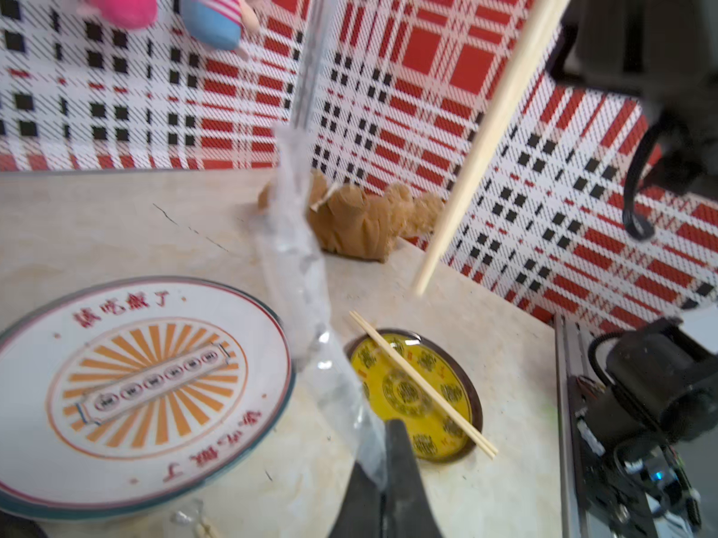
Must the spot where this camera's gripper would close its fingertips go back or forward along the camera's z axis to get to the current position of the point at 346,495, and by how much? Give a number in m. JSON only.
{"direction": "back", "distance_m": 0.029}

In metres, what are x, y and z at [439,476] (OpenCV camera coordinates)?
(0.072, 0.170, 0.261)

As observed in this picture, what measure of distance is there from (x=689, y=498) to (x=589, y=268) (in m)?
0.37

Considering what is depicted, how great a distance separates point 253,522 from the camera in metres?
0.20

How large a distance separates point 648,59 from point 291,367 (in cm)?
28.4

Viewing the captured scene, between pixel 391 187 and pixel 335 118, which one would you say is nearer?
pixel 391 187

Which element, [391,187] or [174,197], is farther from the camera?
[391,187]

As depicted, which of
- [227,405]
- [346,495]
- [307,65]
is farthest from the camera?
[307,65]

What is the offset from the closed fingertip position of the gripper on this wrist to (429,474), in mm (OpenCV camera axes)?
(54, 117, 165)

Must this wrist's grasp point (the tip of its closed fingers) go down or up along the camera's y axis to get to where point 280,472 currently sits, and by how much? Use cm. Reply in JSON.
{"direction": "down", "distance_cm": 9.1}

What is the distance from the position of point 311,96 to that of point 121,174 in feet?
1.50

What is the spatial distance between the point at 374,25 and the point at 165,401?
0.74 m

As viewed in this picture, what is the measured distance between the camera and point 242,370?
28.2cm

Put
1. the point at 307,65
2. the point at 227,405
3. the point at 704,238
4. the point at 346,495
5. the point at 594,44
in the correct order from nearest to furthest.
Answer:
1. the point at 346,495
2. the point at 594,44
3. the point at 227,405
4. the point at 704,238
5. the point at 307,65

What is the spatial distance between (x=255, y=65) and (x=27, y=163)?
409mm

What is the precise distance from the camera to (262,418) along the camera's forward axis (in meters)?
0.24

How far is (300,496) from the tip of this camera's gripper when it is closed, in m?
0.17

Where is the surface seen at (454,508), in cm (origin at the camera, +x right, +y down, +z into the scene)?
(7.9, 18.4, 24.4)

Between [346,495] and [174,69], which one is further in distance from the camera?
[174,69]

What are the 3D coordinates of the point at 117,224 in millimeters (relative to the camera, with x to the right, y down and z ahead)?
(-300, -52, 404)

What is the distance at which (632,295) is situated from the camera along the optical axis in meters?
0.55

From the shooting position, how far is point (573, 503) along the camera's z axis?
276 mm

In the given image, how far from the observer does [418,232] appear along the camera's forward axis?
0.53 metres

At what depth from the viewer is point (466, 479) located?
26.7 cm

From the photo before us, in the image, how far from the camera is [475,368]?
1.282ft

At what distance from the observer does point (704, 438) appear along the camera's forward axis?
1.360 feet

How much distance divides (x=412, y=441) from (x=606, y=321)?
554 mm
